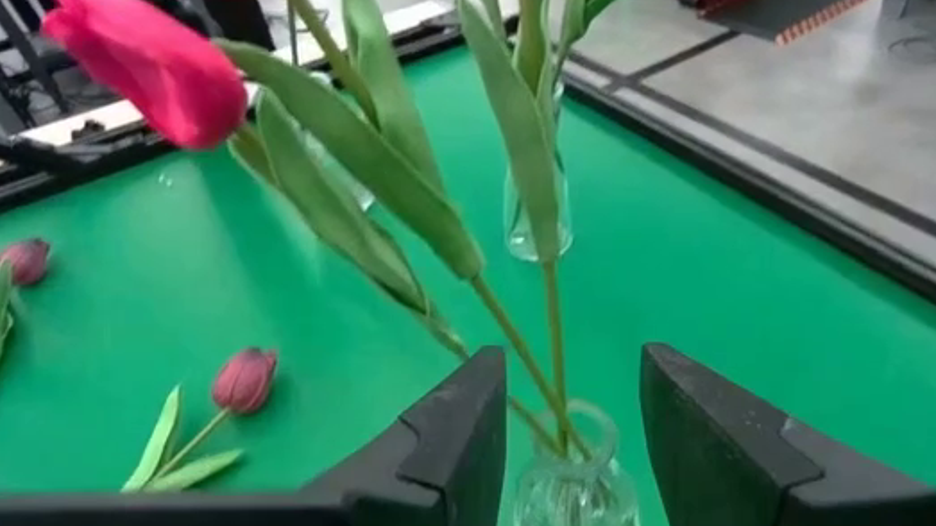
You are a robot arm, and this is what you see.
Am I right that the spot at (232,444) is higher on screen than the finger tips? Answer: No
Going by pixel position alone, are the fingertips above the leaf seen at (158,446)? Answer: Yes
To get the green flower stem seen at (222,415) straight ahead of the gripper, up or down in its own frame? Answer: down
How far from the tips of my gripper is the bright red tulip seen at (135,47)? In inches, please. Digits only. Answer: 4.8
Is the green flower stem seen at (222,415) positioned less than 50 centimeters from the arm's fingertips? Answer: Yes
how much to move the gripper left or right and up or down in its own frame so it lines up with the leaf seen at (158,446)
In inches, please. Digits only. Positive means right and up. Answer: (-9.7, -7.2)
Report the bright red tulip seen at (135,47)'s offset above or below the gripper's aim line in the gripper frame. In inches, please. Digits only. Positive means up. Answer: 2.2
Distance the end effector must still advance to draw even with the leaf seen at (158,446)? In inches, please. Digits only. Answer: 8.3
